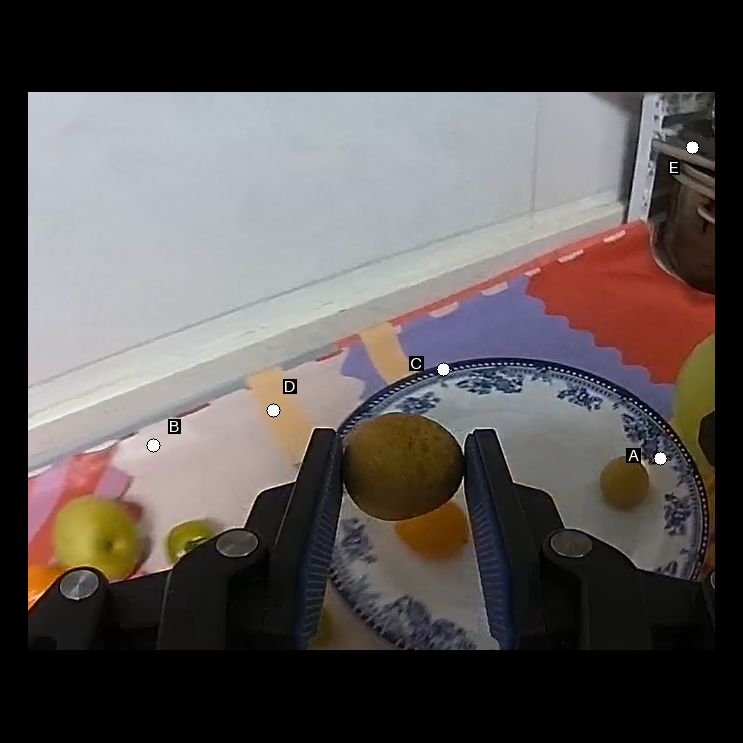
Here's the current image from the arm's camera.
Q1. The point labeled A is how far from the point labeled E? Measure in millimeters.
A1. ~292 mm

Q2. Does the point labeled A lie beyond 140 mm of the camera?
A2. yes

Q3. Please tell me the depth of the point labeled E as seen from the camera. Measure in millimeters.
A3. ~381 mm

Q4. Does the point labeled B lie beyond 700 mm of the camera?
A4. no

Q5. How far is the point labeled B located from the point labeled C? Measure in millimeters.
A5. ~198 mm

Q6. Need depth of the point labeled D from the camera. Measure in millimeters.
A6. ~348 mm

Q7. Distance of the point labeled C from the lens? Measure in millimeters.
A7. ~356 mm

